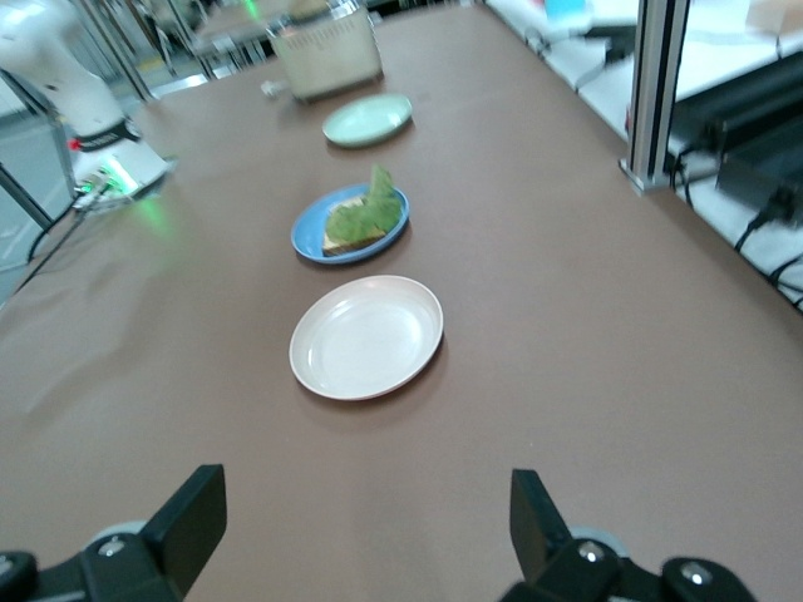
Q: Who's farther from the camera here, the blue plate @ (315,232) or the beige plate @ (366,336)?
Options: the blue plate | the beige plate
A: the blue plate
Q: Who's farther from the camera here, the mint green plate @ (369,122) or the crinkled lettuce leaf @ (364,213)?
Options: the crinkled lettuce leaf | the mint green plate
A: the mint green plate
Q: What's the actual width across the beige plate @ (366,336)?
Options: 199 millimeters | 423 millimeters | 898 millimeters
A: 199 millimeters
